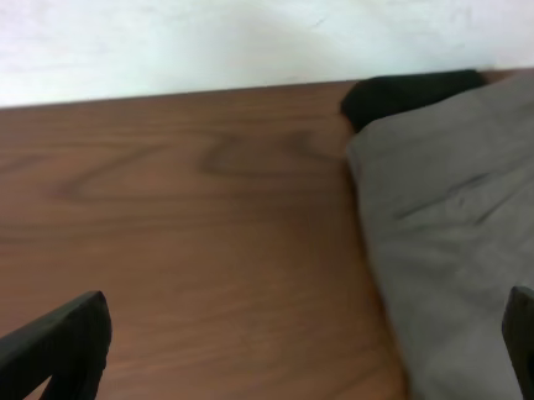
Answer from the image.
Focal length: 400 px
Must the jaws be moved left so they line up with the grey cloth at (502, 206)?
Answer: No
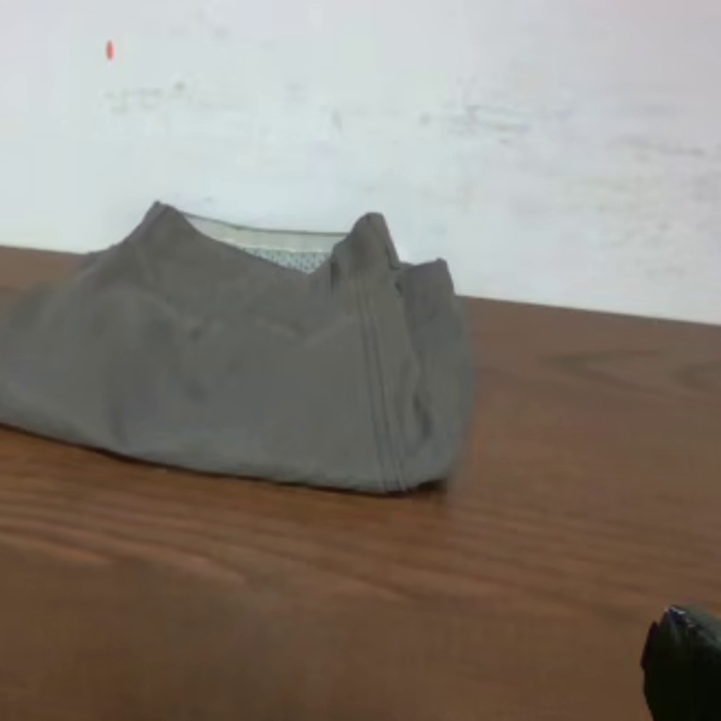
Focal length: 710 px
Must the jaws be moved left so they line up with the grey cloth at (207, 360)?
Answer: Yes
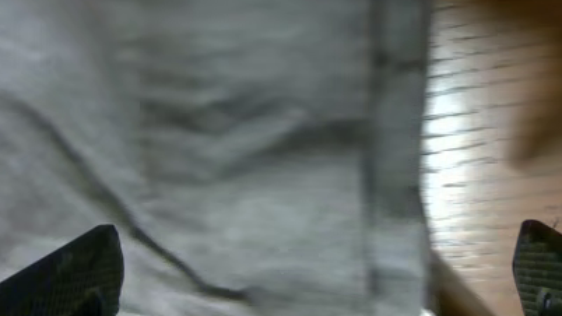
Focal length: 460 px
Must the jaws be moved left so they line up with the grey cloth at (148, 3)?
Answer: Yes
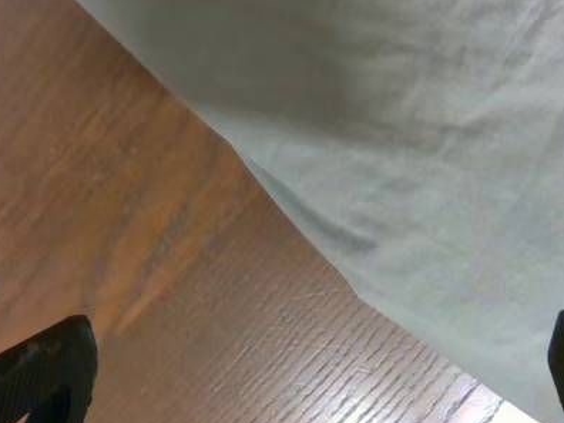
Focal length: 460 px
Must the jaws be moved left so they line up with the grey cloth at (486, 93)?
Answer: No
